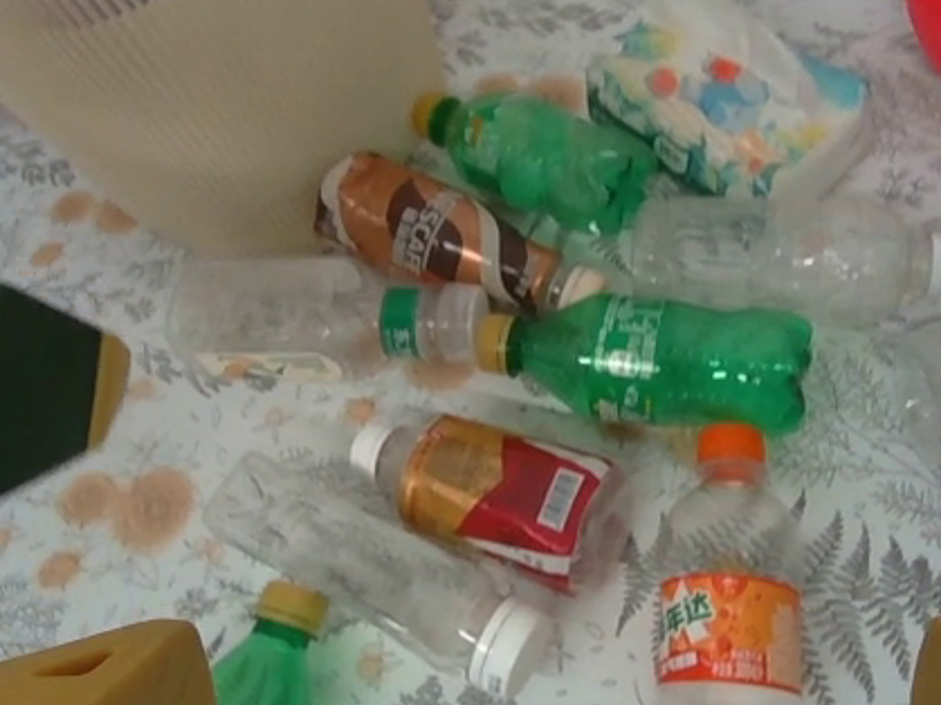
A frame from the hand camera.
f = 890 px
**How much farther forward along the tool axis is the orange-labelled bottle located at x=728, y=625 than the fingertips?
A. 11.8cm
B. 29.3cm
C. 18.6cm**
C

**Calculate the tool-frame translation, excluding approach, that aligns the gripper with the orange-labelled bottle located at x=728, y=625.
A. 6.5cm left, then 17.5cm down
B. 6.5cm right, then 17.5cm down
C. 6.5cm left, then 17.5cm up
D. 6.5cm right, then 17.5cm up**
B

